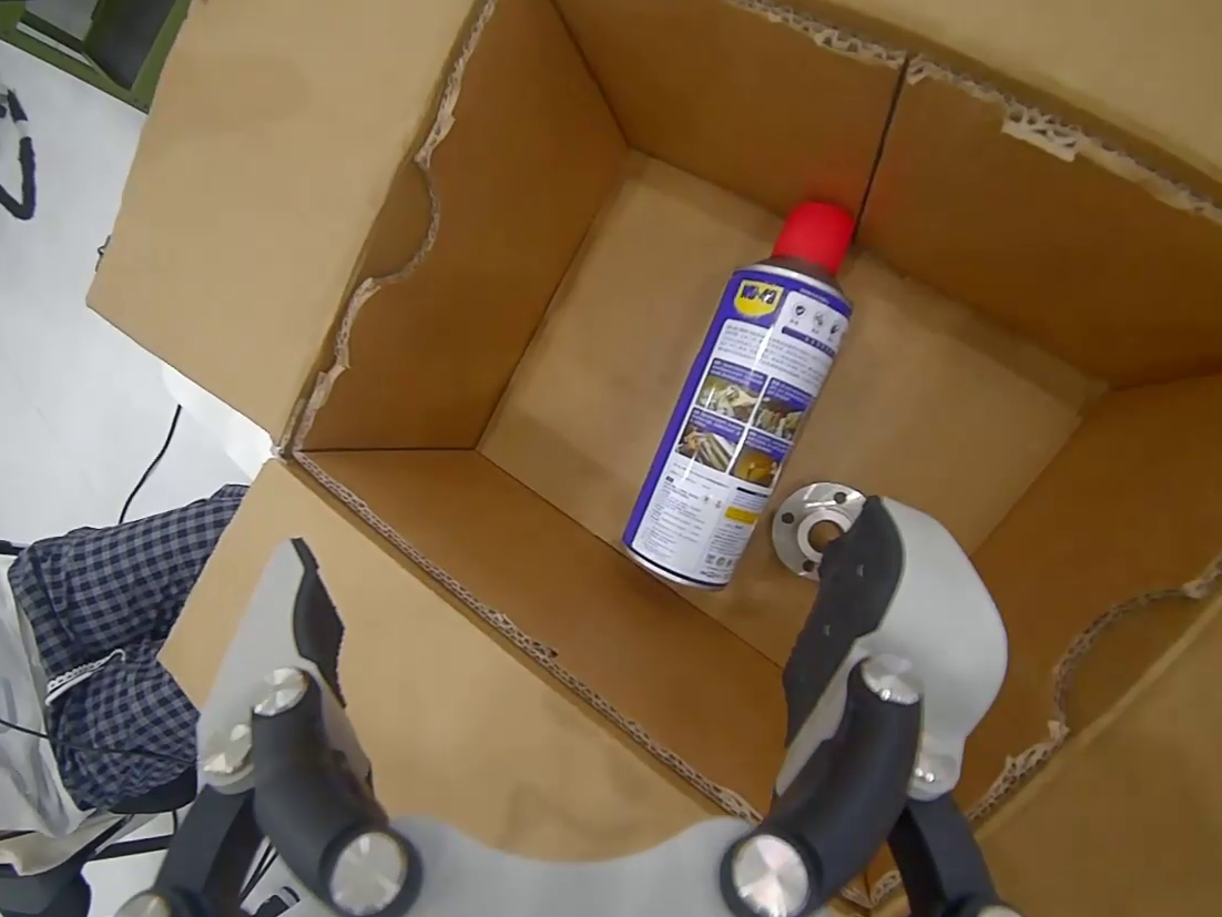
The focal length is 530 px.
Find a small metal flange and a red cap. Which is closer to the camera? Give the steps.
Small metal flange: at (804, 515), depth ≈ 29.9 cm
Red cap: at (815, 236), depth ≈ 24.4 cm
Depths: 24.4 < 29.9
Closer: red cap
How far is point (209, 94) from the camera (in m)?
0.208
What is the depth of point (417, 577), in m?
0.217
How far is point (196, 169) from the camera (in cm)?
21.6
